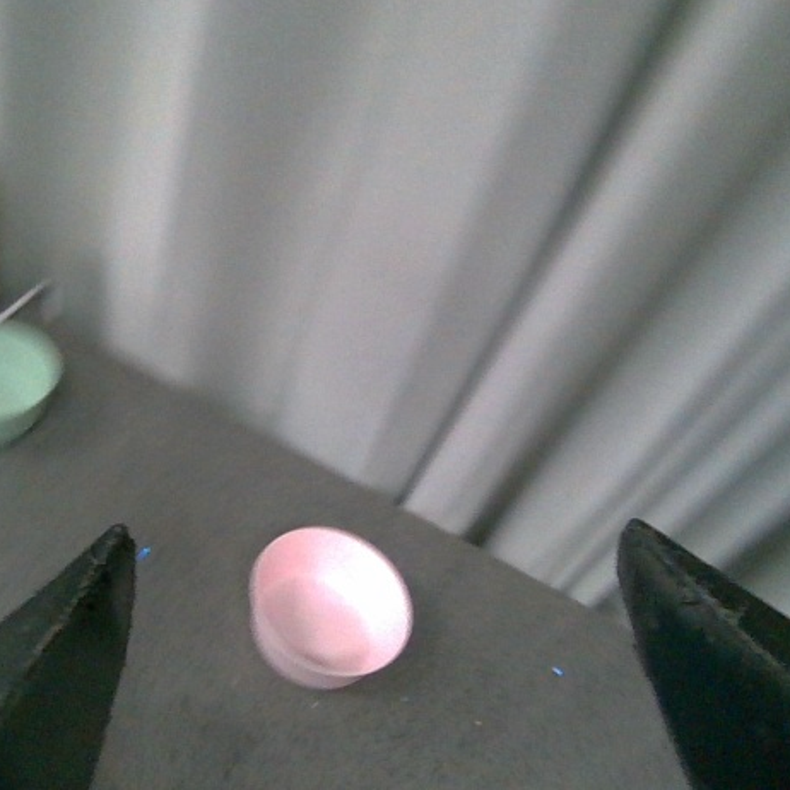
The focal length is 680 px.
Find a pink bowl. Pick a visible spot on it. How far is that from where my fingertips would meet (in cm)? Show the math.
Where the fingertips would meet: at (371, 540), depth: about 10.0 cm
Pink bowl: at (330, 606), depth: about 52.5 cm
Forward = object depth - fingertip depth = 52.5 - 10.0 = 42.5 cm
Right of the fingertips: about 0.2 cm
Down from the fingertips: about 14.6 cm
Total distance = sqrt(forward^2 + right^2 + down^2) = sqrt(42.5^2 + 0.2^2 + 14.6^2) = 44.9 cm
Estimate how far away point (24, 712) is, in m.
0.07
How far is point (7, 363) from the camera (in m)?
0.59
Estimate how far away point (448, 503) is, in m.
0.62
